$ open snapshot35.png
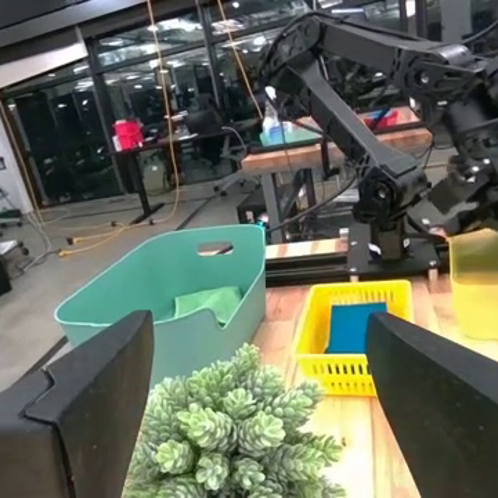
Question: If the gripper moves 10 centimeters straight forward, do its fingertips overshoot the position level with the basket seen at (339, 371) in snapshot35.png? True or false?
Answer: False.

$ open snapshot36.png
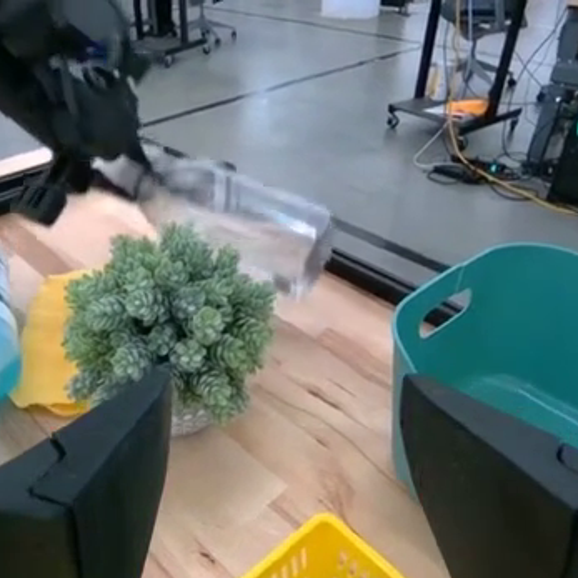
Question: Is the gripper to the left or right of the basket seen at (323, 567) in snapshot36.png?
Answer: left

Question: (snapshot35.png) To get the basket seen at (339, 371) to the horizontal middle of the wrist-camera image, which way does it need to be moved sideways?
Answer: left

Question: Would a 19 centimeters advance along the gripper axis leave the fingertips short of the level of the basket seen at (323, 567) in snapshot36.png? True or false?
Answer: False.

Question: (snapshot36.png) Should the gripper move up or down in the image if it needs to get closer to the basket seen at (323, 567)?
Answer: down

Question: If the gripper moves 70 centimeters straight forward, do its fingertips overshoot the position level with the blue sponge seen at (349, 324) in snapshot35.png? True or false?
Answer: True.

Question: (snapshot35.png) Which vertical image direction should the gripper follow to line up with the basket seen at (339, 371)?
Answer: down

